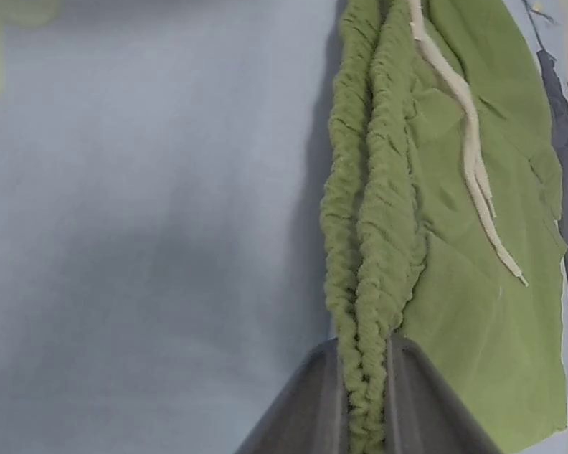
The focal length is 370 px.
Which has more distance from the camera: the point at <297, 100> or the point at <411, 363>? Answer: The point at <297, 100> is the farther one.
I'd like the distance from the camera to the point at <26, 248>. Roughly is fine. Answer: 8 centimeters.
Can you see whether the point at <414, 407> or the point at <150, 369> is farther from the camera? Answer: I'd go with the point at <150, 369>.
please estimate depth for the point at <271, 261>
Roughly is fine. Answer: Roughly 12 centimeters from the viewpoint.
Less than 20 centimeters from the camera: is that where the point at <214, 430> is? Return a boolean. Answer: true
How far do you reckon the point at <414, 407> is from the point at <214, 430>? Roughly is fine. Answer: About 6 centimeters, straight-line.
